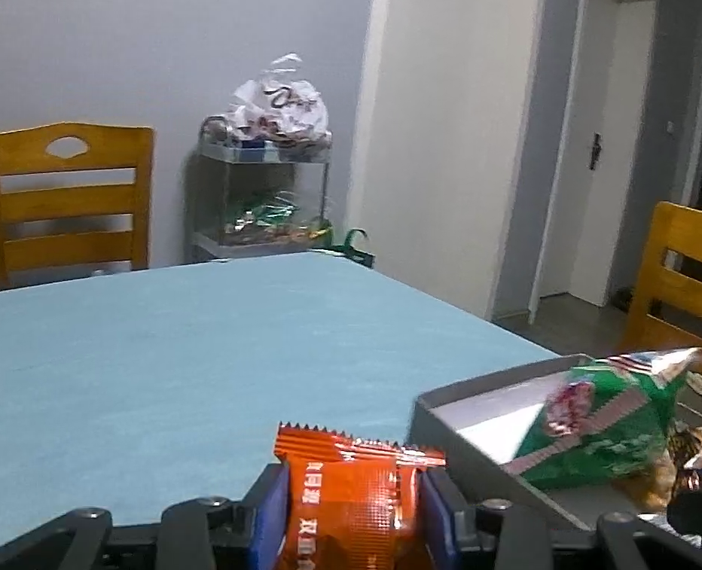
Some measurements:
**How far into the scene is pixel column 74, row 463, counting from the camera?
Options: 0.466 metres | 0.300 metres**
0.300 metres

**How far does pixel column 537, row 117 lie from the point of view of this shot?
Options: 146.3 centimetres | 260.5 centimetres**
260.5 centimetres

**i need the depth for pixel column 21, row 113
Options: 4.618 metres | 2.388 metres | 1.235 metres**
1.235 metres

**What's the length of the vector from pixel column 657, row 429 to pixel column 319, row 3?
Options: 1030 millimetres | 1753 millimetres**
1753 millimetres

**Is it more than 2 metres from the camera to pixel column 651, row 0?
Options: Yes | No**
Yes

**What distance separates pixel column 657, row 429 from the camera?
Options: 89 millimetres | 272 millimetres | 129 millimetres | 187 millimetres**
272 millimetres

